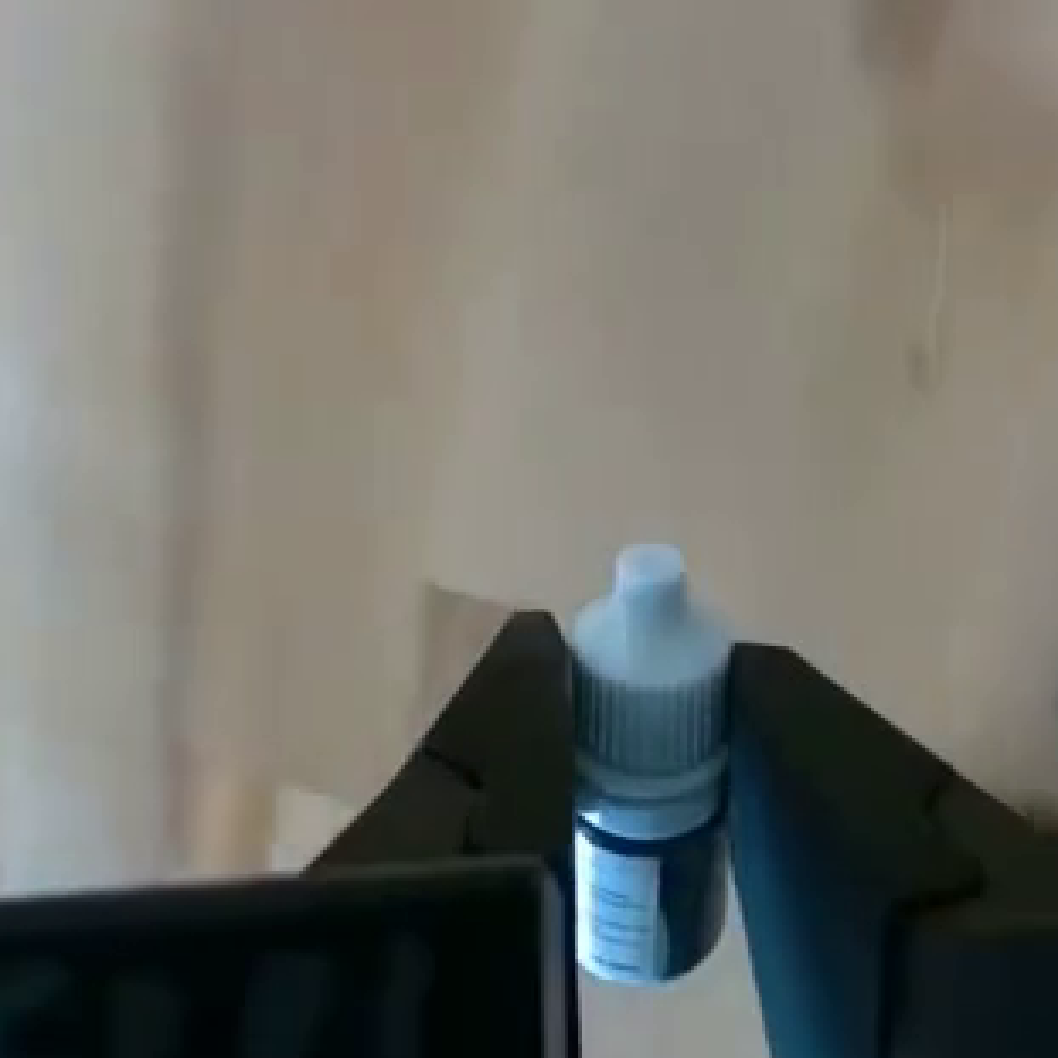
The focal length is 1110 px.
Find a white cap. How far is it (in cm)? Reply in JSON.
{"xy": [651, 644], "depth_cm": 9.1}
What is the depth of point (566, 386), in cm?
17.1
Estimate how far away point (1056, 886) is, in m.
0.061
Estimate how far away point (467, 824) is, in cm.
6.6
